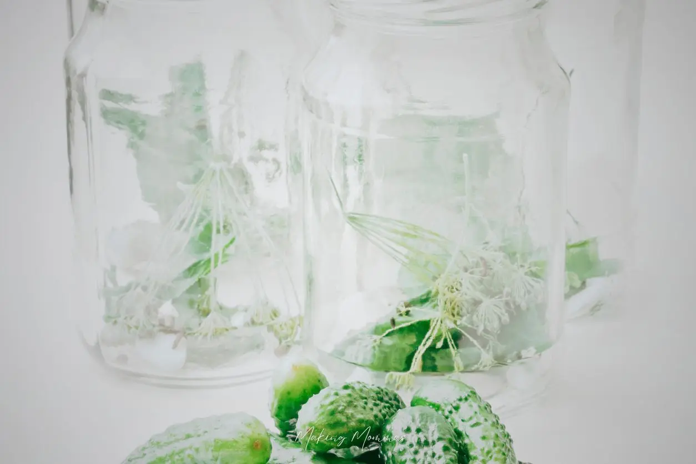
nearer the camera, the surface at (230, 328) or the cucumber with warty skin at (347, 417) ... the cucumber with warty skin at (347, 417)
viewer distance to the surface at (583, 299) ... 78.2 cm
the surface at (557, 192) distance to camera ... 70.3 cm
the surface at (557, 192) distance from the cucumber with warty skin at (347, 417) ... 15.5 cm
